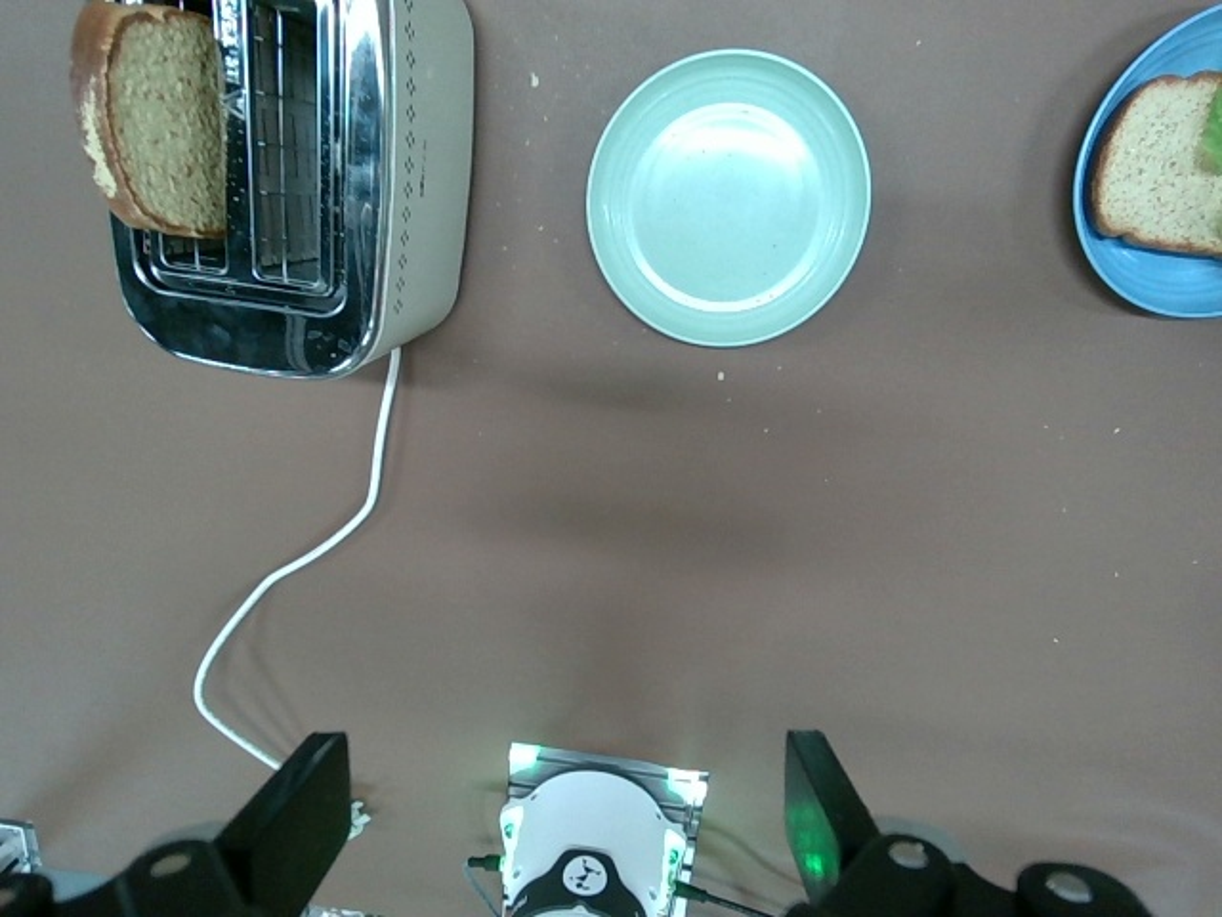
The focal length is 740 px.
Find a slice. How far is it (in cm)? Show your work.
Position in the image: (146, 62)
Edges: (79, 119), (222, 119)
Apparent size = 222 - 79 = 143 px
Actual size ~ 6.7 cm
Depth = focal length * actual size / apparent size = 740 * 6.7 / 143 = 34.7 cm
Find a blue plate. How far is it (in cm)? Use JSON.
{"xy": [1169, 285], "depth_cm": 52.7}
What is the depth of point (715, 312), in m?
0.56
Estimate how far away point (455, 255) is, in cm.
53.1
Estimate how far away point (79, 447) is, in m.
0.65
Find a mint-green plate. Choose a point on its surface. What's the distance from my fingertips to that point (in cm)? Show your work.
Where the fingertips would meet: pixel (570, 746), depth ~ 16.4 cm
Mint-green plate: pixel (728, 195), depth ~ 53.2 cm
Forward = object depth - fingertip depth = 53.2 - 16.4 = 36.8 cm
Right of the fingertips ~ 9.0 cm
Down from the fingertips ~ -25.8 cm
Distance = sqrt(forward**2 + right**2 + down**2) = sqrt(36.8**2 + 9.0**2 + (-25.8)**2) = 45.8 cm
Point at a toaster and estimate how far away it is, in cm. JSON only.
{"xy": [333, 268], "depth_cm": 39.7}
